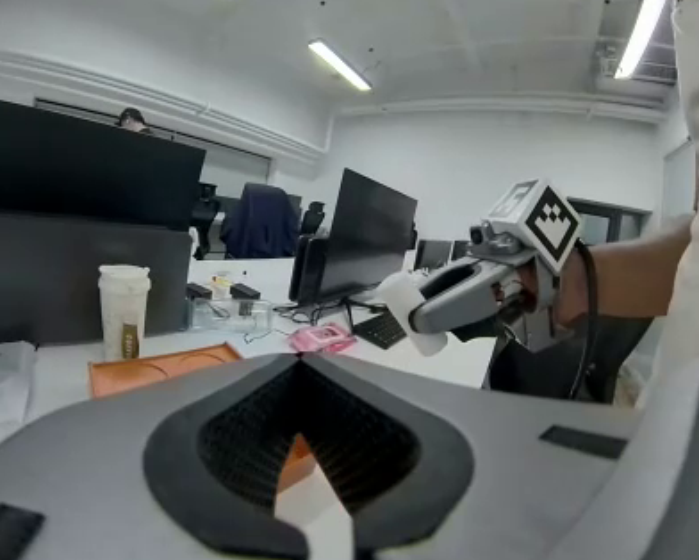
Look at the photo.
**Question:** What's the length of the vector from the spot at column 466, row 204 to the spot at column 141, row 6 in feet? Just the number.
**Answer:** 16.1

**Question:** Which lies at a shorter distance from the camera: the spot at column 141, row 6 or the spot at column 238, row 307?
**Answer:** spot at column 238, row 307

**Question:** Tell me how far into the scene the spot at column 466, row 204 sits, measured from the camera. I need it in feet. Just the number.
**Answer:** 11.6

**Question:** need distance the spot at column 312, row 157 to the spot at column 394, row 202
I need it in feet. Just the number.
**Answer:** 13.3

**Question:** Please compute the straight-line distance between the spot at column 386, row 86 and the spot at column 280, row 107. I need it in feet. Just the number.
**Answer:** 5.9

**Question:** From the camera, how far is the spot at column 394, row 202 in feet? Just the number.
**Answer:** 3.1

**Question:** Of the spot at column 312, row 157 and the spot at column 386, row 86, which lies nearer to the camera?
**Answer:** spot at column 386, row 86

